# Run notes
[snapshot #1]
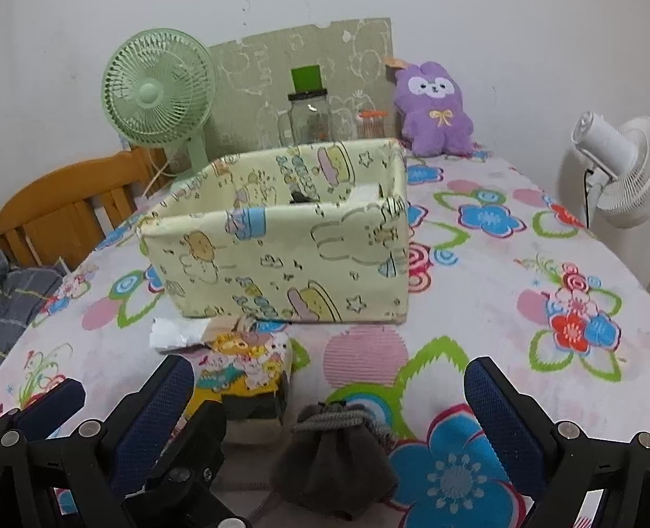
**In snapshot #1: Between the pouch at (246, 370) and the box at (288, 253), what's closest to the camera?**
The pouch

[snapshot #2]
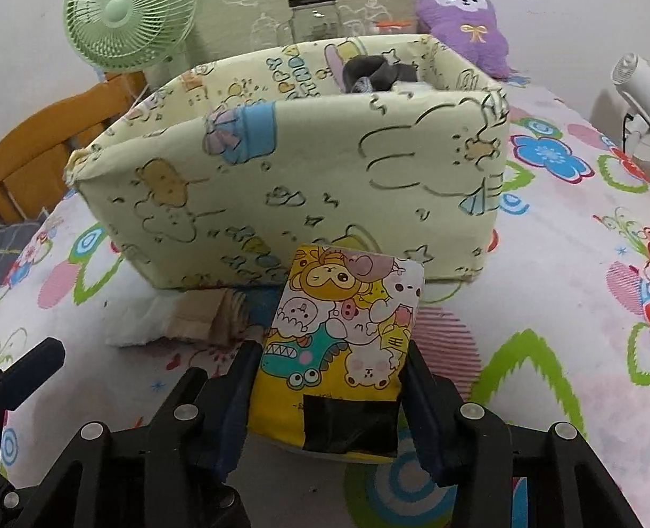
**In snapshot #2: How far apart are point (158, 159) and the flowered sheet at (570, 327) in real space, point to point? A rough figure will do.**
199 mm

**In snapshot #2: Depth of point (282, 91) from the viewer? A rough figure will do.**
223 mm

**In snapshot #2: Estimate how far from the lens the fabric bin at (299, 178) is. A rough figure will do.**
118 mm

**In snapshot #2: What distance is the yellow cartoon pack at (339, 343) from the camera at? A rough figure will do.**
103 mm

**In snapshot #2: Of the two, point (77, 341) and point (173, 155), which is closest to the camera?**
Point (173, 155)

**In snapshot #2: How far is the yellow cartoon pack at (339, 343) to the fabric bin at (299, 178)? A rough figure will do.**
61 mm

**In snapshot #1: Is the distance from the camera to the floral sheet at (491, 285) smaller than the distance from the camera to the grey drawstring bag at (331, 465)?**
No

